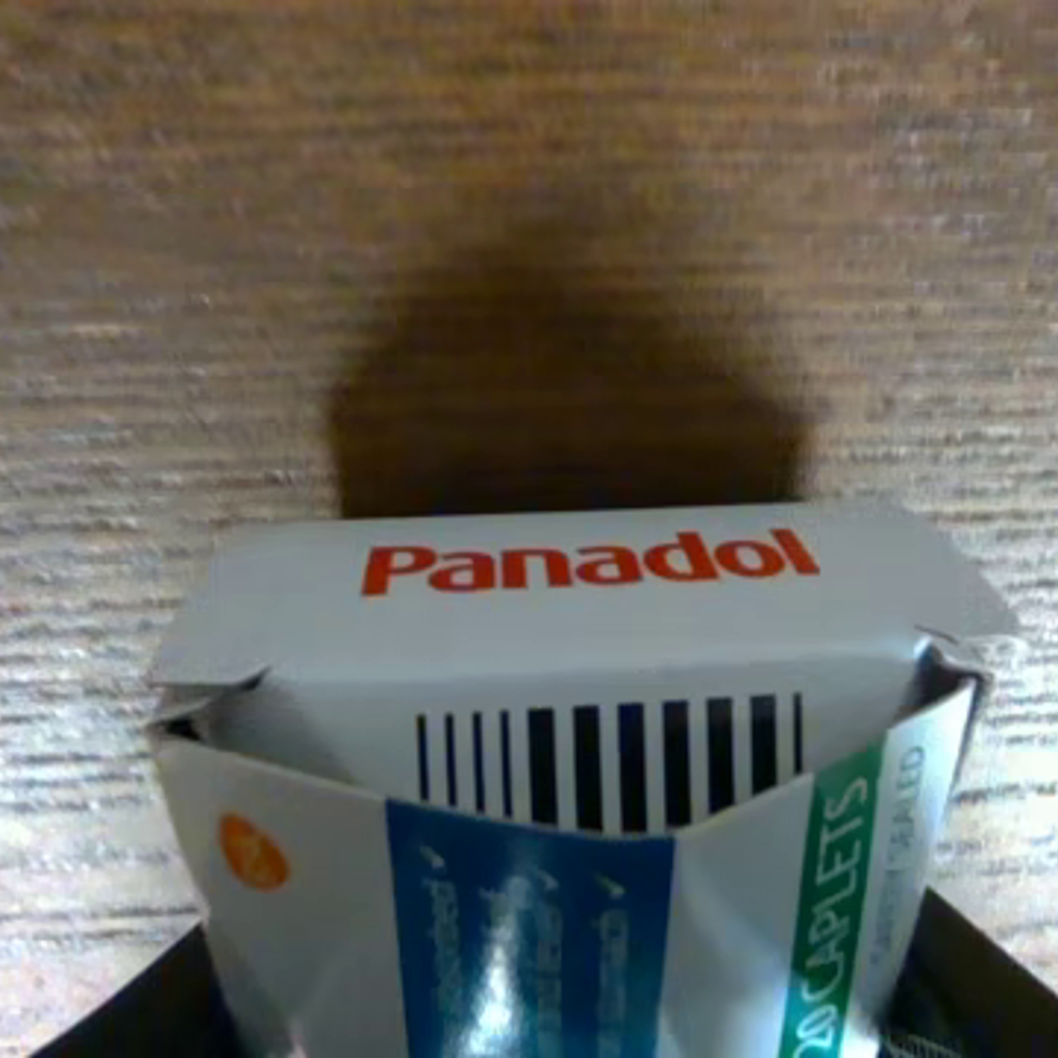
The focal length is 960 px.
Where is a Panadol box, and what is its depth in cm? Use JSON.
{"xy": [562, 739], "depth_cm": 5.5}
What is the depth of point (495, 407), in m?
0.077
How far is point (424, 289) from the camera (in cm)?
7.3
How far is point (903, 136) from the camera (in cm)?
7.0
